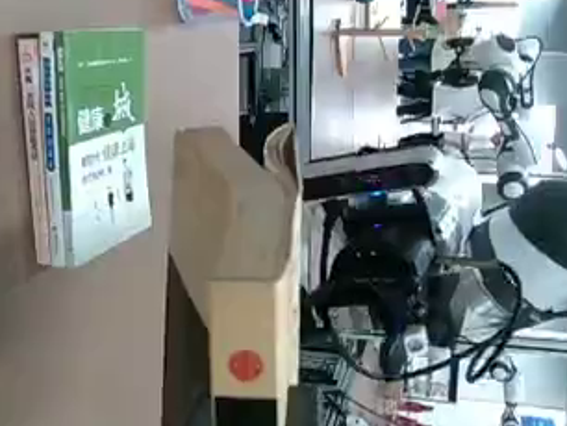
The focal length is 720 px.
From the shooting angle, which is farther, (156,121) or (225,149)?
(156,121)

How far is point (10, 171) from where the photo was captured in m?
0.689

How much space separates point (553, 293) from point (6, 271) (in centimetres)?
49.5

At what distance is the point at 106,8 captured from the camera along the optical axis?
0.844 metres

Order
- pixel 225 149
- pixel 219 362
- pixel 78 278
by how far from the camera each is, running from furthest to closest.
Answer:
pixel 78 278
pixel 225 149
pixel 219 362

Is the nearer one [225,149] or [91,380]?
[225,149]

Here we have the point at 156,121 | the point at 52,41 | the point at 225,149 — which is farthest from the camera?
the point at 156,121

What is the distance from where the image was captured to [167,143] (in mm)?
1048

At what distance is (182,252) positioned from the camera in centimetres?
16.2

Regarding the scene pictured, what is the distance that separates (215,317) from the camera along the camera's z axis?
0.379 feet

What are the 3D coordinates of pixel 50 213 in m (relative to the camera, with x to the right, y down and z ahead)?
(-0.232, 0.001, 0.723)

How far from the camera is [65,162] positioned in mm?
709

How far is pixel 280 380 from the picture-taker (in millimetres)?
119

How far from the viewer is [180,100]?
1.083 metres

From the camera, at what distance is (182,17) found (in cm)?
105.7

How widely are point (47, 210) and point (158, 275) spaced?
0.341 metres

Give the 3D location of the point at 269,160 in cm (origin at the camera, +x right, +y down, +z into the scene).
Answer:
(-0.3, -1.3, 17.0)

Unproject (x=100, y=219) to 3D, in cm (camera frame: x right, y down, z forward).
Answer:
(-19.6, 0.7, 77.9)

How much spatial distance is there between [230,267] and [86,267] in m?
0.758

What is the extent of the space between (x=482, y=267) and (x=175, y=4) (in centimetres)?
67.5

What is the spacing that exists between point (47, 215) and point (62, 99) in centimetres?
11.9

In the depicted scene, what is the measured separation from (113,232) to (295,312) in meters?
0.680
